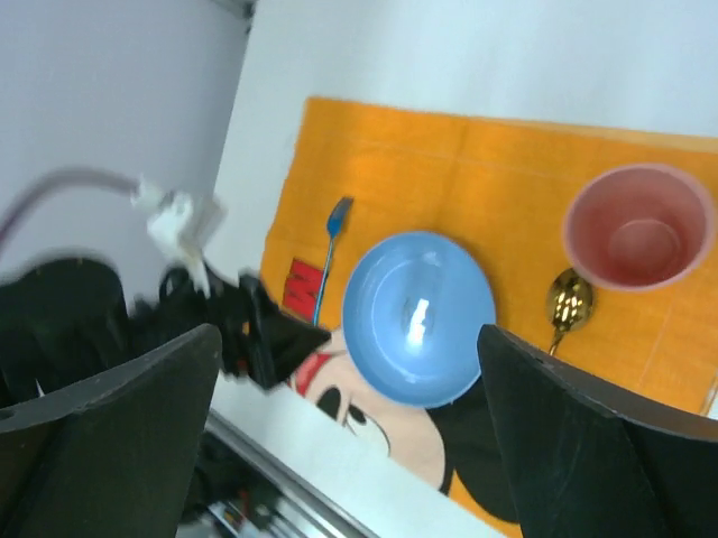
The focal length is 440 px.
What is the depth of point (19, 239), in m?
0.656
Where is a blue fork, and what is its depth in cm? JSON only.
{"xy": [334, 221], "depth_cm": 59.8}
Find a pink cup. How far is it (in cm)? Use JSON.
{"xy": [640, 224], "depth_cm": 39.5}
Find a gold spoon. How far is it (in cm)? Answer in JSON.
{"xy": [569, 299], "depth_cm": 40.7}
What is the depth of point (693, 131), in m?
0.381
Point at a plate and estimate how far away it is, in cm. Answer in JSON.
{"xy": [417, 305], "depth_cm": 52.4}
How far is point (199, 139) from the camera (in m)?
0.824
